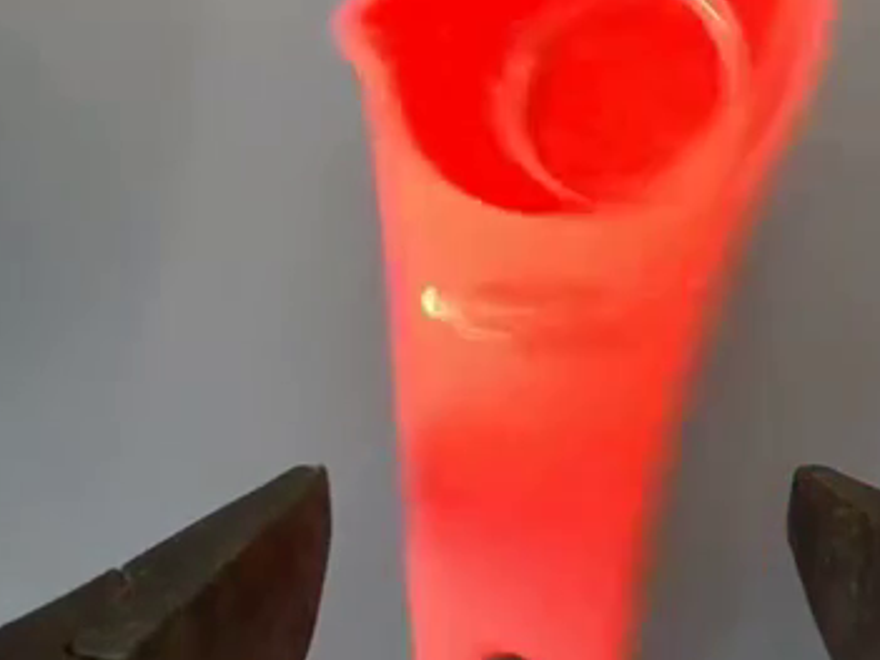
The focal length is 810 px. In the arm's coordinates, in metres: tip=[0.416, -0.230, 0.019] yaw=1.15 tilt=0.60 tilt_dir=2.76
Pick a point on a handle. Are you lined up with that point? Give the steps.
Handle: pixel (520, 525)
Going straight down, the gripper lands at: (563, 501)
Error right in the image ≈ -0.005 m
Error up in the image ≈ -0.002 m
Image right, in the arm's axes = (cos(yaw), sin(yaw)) = (cos(1.15), sin(1.15)) = (0.408, 0.913)
Image up, in the arm's axes = (-sin(yaw), cos(yaw)) = (-0.913, 0.408)
Move = error right × image right + error up × image up = -0.005 × (0.408, 0.913) + (-0.002) × (-0.913, 0.408) = (0.000, -0.005) m
New position = tip + move = (0.416, -0.230) + (0.000, -0.005) = (0.416, -0.235) m
Distance to move = √(0.000² + (-0.005)²) = 0.005 m
Lined up (within 0.02 m)? 0.005 < 0.02, so yes
